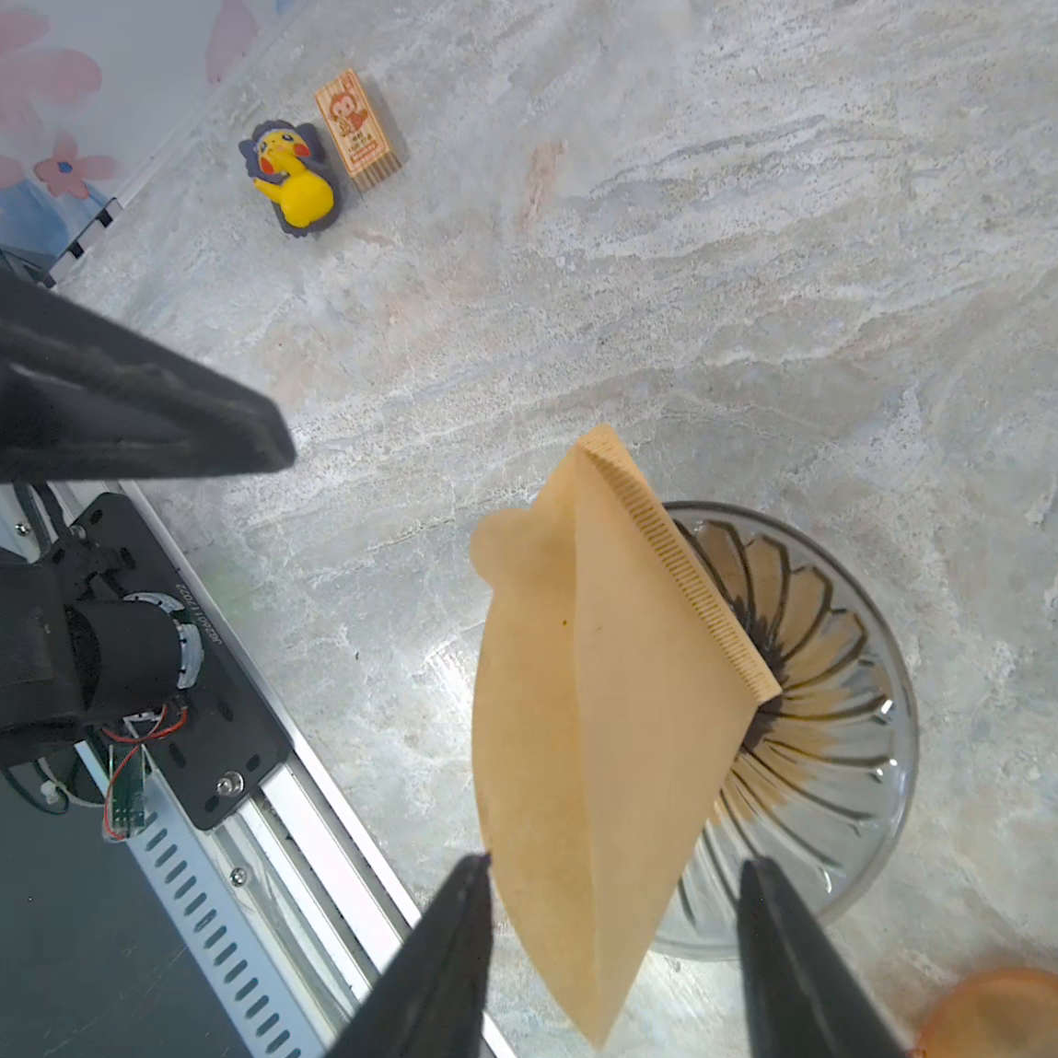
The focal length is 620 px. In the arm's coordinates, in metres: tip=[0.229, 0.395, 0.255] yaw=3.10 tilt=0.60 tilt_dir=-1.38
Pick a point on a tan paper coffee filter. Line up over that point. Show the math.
Tan paper coffee filter: pixel (599, 715)
Spot straight below the gripper: (646, 788)
Gap right in the image ≈ -0.009 m
Gap up in the image ≈ 0.019 m
Image right, in the arm's axes = (cos(yaw), sin(yaw)) = (cos(3.10), sin(3.10)) = (-0.999, 0.042)
Image up, in the arm's axes = (-sin(yaw), cos(yaw)) = (-0.042, -0.999)
Move = gap right × image right + gap up × image up = -0.009 × (-0.999, 0.042) + 0.019 × (-0.042, -0.999) = (0.008, -0.019) m
Target = tip + move = (0.229, 0.395) + (0.008, -0.019) = (0.237, 0.376) m
Length of the move = √(0.008² + (-0.019)²) = 0.021 m
Lined up already (within 0.02 m)? 0.021 ≥ 0.02, so no
